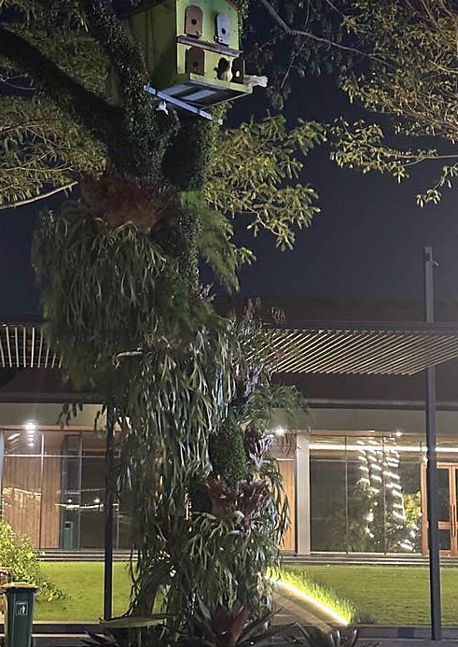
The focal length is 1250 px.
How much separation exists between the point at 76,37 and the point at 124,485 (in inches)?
440

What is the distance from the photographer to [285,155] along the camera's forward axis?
69.6 ft

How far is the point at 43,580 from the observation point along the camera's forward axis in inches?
821

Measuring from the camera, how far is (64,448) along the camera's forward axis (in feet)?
114

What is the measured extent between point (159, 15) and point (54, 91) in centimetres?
115

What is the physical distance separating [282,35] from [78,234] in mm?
6439

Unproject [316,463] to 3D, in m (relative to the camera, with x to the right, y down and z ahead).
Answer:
(2.45, 3.91, 35.35)

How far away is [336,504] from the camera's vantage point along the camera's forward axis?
3521 cm

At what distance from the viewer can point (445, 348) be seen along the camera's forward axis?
15.6m

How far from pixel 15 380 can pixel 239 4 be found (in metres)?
26.7

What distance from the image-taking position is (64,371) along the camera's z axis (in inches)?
429

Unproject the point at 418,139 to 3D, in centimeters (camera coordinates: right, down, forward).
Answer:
(291, -283, 1938)

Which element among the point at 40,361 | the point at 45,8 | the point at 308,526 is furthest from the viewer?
the point at 308,526

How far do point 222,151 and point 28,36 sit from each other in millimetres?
3691

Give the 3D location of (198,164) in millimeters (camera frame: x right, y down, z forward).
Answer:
(-257, -1325, 10450)

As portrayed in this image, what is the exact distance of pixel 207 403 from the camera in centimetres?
950

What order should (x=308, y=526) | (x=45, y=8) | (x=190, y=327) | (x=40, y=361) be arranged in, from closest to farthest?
(x=190, y=327) → (x=40, y=361) → (x=45, y=8) → (x=308, y=526)

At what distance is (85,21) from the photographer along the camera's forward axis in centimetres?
1023

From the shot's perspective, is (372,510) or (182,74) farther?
(372,510)

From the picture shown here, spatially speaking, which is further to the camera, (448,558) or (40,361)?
(448,558)

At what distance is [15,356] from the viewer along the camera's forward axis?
16.2 metres

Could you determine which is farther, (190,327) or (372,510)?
(372,510)

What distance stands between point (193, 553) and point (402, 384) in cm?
2732
